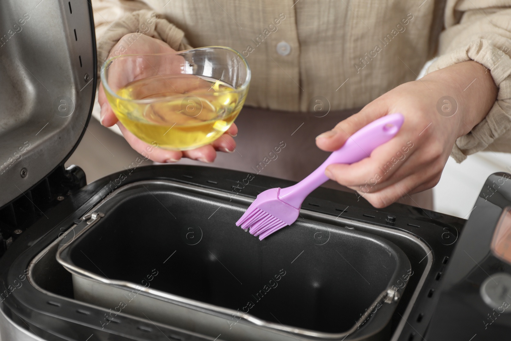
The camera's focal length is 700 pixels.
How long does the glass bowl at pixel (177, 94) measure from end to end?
Approximately 10.3 cm.
